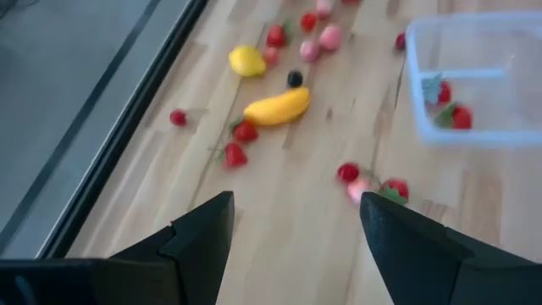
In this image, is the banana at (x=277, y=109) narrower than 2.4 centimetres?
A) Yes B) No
B)
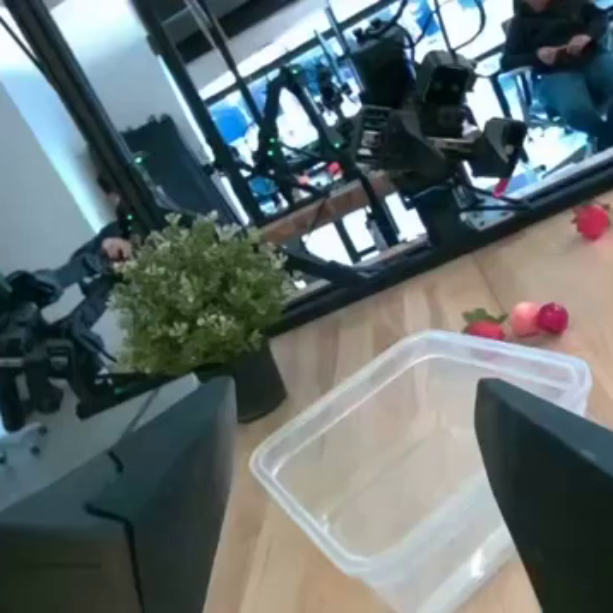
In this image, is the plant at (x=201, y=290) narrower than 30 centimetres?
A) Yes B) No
A)
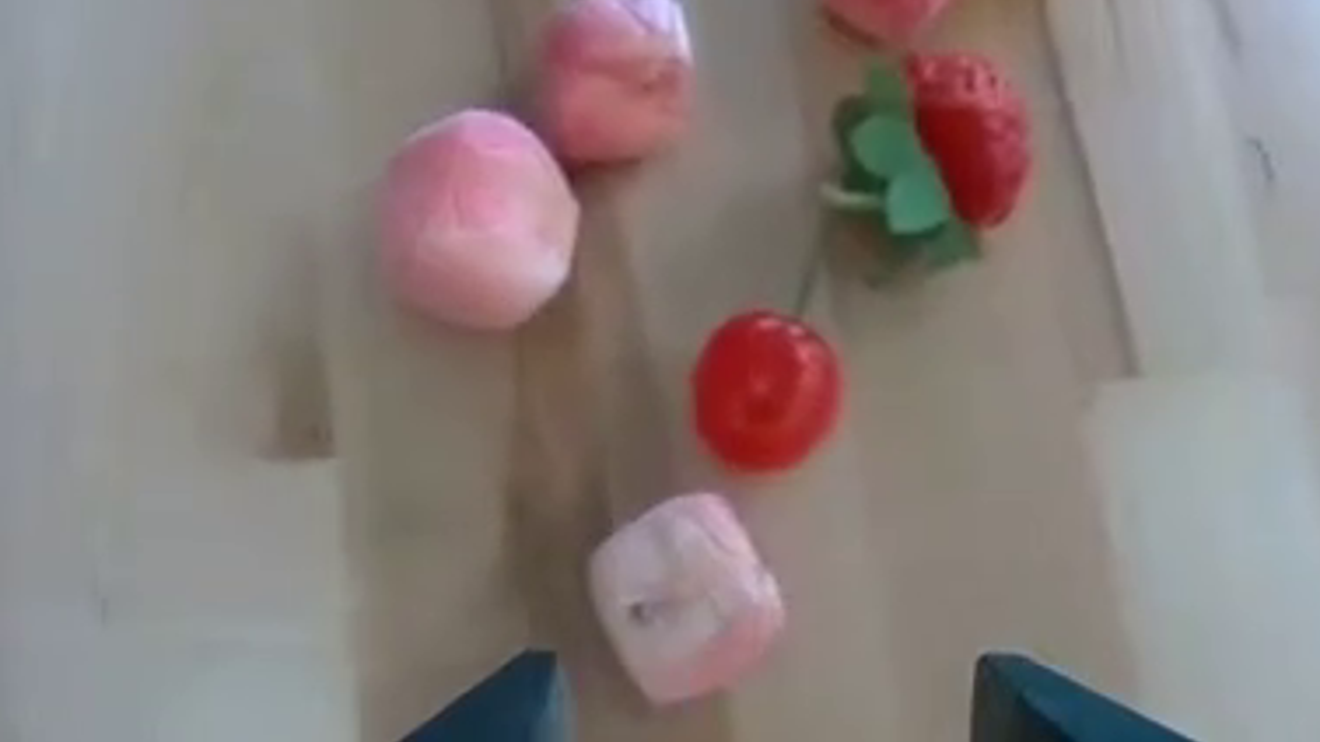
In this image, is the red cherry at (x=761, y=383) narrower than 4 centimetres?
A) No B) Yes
B)
